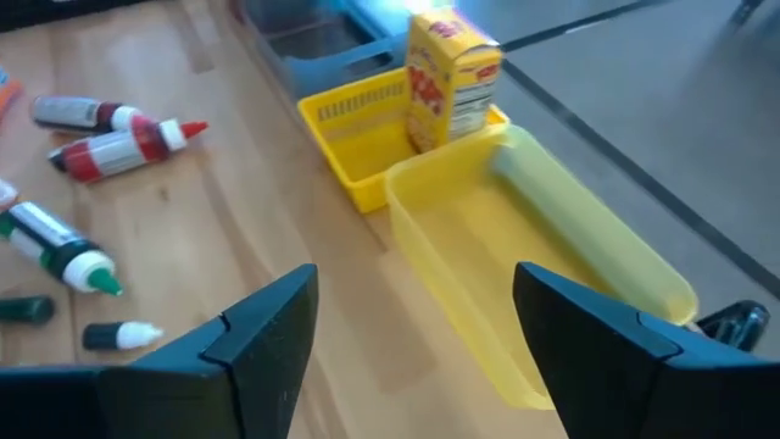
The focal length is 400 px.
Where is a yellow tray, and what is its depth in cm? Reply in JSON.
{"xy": [354, 115], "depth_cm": 37.9}
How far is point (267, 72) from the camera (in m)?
0.462
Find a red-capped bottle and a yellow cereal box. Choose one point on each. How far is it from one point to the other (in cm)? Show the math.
Red-capped bottle: at (101, 156), depth ≈ 34.3 cm
Yellow cereal box: at (453, 54), depth ≈ 27.2 cm
Difference in the image plane ≈ 30.2 cm
Depth difference = 34.3 − 27.2 = 7.1 cm
Straight-line distance = √(difference in the image plane² + depth difference²) = √(30.2² + 7.1²) = 31.0 cm
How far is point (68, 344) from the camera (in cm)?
27.6
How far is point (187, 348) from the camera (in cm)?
6.2
